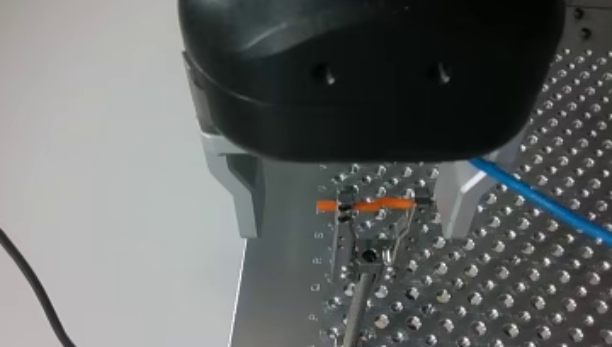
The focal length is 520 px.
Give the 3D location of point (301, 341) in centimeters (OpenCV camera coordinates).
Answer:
(-0.3, 10.3, 31.2)

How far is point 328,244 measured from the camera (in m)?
0.354

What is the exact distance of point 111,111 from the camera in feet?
1.451

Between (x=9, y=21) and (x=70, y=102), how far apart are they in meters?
0.153

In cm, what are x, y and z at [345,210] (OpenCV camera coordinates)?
(1.4, 1.3, 17.9)

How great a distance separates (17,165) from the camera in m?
0.405

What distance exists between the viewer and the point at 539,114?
0.426m

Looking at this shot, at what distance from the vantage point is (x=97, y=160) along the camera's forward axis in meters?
0.408

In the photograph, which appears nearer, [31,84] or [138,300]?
[138,300]

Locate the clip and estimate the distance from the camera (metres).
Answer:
[369,227], 0.365 metres

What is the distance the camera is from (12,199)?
38.5 cm

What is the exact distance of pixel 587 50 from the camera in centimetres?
47.7

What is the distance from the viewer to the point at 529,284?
1.098 ft

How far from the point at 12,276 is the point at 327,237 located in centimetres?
21.3

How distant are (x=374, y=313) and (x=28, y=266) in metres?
0.198

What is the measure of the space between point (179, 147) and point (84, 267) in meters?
0.118

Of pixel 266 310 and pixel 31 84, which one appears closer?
pixel 266 310

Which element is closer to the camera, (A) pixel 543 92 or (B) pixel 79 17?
(A) pixel 543 92
